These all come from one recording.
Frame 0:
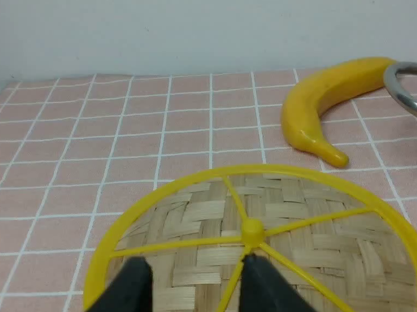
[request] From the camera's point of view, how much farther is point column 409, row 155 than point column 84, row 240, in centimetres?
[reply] About 6 cm.
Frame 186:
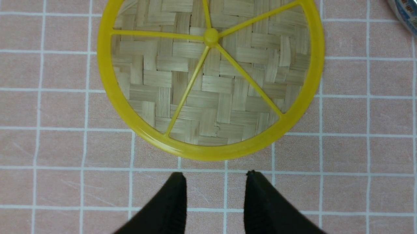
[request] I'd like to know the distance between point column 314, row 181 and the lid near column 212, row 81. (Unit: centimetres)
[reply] About 14 cm.
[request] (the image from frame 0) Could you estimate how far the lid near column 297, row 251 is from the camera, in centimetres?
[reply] About 30 cm.
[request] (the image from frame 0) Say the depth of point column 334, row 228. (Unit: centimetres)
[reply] About 32 cm.
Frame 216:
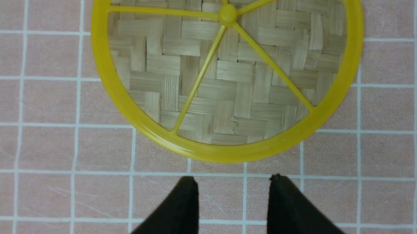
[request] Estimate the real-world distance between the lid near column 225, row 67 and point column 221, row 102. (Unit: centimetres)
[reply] About 3 cm.
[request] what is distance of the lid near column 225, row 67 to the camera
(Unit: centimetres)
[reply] About 27 cm.
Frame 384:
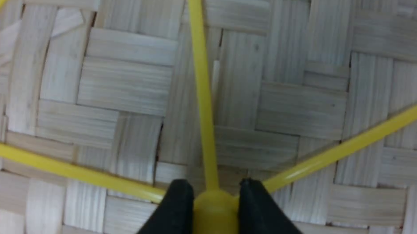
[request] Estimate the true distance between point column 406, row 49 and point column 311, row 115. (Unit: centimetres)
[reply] About 4 cm.
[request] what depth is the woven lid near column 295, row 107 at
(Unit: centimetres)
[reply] About 12 cm.
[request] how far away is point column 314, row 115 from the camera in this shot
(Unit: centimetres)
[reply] About 12 cm.
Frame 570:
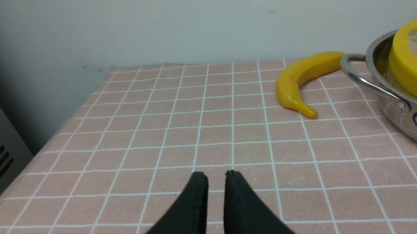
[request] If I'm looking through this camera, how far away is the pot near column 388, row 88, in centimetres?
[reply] About 31 cm.
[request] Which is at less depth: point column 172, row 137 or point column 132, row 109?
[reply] Point column 172, row 137.
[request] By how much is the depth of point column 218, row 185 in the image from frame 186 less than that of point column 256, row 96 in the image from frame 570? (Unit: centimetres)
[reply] 17 cm.
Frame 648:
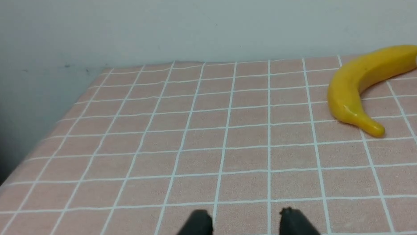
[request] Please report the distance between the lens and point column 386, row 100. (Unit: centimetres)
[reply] About 44 cm.
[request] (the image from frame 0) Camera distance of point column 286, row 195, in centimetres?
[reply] About 35 cm.
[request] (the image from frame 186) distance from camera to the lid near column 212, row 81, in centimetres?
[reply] About 27 cm.
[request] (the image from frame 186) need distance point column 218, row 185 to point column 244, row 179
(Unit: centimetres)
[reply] About 3 cm.
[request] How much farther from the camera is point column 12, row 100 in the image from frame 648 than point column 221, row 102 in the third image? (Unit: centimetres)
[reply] 43 cm.
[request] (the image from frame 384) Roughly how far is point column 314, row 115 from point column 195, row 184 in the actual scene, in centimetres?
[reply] About 4 cm.
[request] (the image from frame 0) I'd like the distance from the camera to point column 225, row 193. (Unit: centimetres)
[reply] About 36 cm.
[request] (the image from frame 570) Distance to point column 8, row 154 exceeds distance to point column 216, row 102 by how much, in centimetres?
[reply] About 14 cm.
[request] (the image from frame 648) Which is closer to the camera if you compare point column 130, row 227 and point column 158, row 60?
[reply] Point column 130, row 227.
